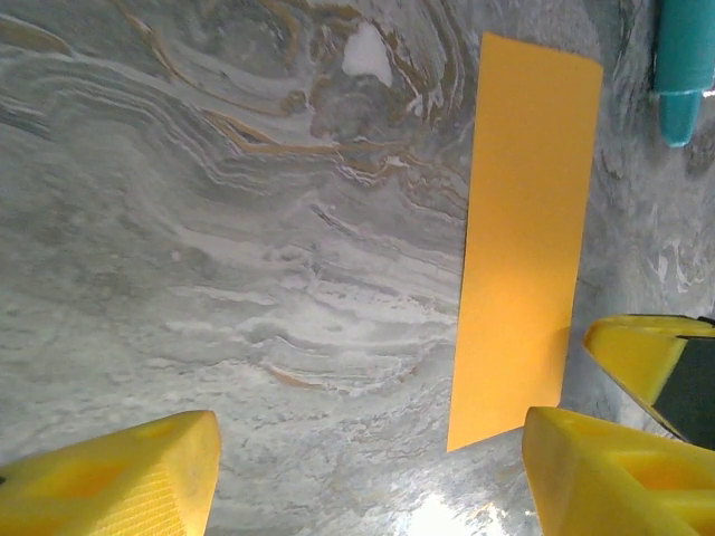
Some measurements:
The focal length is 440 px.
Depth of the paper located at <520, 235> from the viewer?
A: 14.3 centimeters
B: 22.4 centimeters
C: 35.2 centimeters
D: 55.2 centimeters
B
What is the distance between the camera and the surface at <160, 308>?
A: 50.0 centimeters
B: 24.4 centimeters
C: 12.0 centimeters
C
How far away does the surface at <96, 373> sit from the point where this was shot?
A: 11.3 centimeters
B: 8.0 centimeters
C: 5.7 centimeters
A
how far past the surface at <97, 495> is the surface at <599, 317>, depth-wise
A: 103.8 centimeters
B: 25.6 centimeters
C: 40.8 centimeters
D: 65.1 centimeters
B
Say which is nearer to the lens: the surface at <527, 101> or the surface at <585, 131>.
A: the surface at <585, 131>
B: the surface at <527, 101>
B
